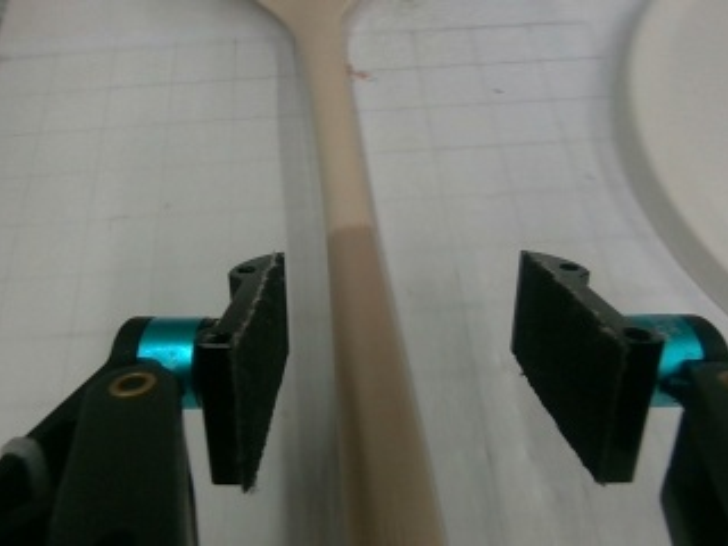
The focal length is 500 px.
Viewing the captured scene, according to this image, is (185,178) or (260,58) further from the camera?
(260,58)

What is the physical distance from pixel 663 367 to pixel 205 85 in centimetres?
17.8

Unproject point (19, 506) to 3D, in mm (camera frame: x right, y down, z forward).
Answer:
(-43, 29, 59)

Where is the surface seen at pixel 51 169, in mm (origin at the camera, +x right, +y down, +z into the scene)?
(-111, -37, 171)

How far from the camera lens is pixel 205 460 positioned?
0.388 ft

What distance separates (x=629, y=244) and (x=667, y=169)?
2.7cm

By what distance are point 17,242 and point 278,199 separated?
8.7 cm

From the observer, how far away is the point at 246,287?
0.087 meters

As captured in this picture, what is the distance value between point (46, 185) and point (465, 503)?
169 millimetres

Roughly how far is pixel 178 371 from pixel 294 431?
7.0 centimetres

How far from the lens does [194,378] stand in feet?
0.235

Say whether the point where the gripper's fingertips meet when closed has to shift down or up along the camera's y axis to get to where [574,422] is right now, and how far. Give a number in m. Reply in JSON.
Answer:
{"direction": "down", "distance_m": 0.018}

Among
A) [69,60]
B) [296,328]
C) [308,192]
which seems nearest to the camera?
[296,328]

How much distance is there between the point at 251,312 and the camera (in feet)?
0.259

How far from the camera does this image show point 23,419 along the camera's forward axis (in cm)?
13.6

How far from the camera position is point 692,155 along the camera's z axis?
163mm

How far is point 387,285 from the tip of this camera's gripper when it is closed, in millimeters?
40

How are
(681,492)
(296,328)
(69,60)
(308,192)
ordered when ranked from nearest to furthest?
(681,492) < (296,328) < (308,192) < (69,60)

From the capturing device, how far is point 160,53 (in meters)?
0.195

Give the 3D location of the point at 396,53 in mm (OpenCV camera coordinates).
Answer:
(13, -87, 196)

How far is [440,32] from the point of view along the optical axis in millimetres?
201

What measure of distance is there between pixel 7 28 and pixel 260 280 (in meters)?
0.201

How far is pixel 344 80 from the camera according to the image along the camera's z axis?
7.40 inches

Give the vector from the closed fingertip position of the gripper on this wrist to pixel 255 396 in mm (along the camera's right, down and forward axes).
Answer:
(-23, 13, -34)

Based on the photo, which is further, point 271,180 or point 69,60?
point 69,60

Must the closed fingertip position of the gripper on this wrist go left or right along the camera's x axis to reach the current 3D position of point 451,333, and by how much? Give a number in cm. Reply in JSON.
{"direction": "right", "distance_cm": 2.0}

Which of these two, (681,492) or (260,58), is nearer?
(681,492)
